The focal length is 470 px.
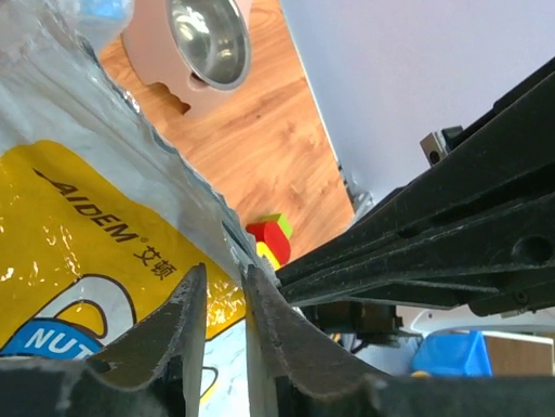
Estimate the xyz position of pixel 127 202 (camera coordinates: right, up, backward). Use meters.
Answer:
(-0.048, 0.002, -0.146)

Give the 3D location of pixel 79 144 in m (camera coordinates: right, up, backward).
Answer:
(-0.061, 0.020, -0.138)

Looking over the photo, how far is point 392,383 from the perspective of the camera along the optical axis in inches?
1.37

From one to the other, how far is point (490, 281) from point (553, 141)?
6.0 centimetres

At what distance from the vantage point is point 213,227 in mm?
152

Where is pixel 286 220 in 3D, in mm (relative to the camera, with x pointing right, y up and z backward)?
(9, -16, -621)

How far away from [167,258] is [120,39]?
0.39 m

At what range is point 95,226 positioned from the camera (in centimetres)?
14.7

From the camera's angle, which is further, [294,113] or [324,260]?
[294,113]

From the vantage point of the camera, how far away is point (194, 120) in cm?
54.3

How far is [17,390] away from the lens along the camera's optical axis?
31 mm

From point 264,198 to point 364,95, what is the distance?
326 mm

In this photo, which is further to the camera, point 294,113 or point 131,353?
point 294,113

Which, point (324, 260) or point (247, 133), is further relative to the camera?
point (247, 133)

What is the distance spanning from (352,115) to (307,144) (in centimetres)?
15.8

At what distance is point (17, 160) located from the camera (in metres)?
0.13

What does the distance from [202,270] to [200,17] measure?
480 millimetres

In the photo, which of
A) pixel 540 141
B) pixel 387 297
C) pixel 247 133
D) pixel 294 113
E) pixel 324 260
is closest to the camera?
pixel 540 141

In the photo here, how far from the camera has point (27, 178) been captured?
13.6 cm

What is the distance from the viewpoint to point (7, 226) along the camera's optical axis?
13.4 cm

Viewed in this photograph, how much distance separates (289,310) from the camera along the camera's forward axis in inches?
4.18

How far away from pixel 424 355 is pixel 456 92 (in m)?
0.53

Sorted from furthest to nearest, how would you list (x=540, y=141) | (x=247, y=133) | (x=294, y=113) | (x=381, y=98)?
(x=381, y=98), (x=294, y=113), (x=247, y=133), (x=540, y=141)
